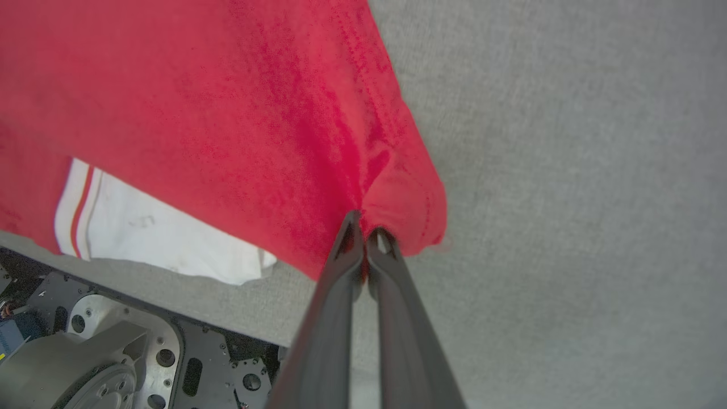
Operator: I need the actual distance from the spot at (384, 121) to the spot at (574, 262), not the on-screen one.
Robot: Taking depth into account, the spot at (384, 121) and the spot at (574, 262) are 5 inches apart.
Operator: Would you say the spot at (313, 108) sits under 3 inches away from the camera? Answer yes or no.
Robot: no
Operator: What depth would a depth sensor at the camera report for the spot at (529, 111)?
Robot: Relative to the camera, the spot at (529, 111) sits at a depth of 5 inches.
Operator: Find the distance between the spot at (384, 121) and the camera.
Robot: The range from the camera to the spot at (384, 121) is 5 inches.
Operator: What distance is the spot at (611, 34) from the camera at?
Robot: The spot at (611, 34) is at a depth of 5 inches.
